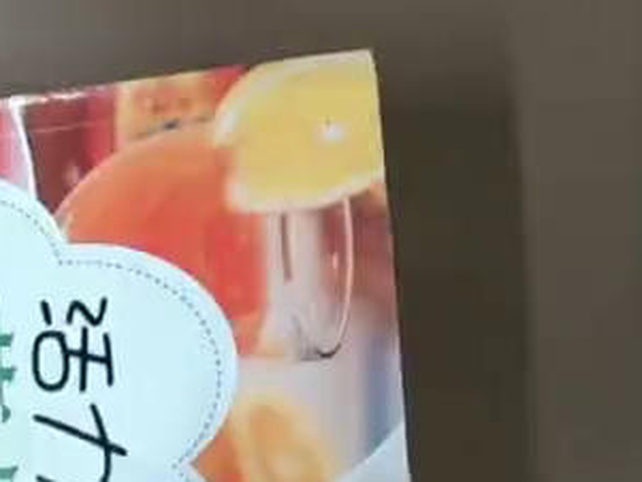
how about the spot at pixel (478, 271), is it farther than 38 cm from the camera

no

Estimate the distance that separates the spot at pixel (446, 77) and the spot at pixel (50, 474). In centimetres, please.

14.3

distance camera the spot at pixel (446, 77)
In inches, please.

9.0

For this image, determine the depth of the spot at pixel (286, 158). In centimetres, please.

16.4

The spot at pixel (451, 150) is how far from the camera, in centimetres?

22.3

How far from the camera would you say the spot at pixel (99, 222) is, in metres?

0.161

